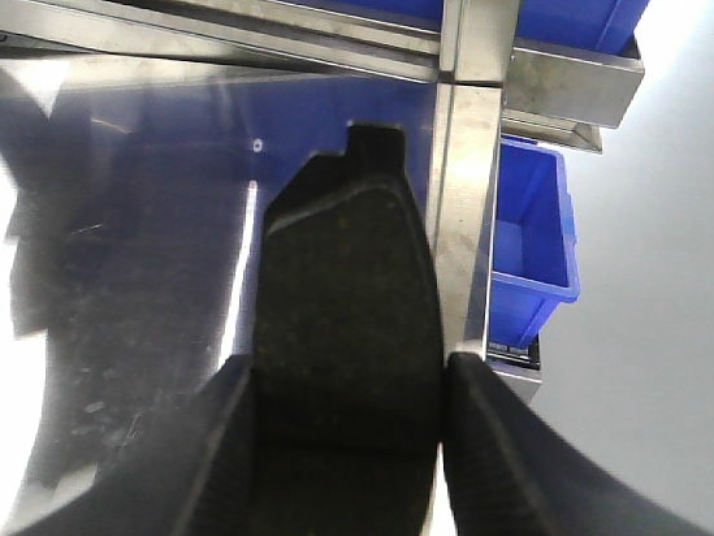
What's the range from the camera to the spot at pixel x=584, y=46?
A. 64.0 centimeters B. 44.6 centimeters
A
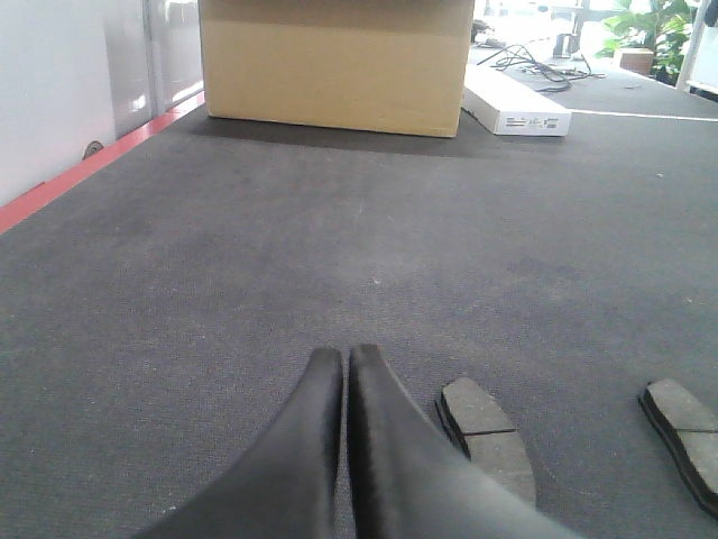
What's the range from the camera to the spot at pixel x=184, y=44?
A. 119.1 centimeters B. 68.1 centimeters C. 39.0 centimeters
A
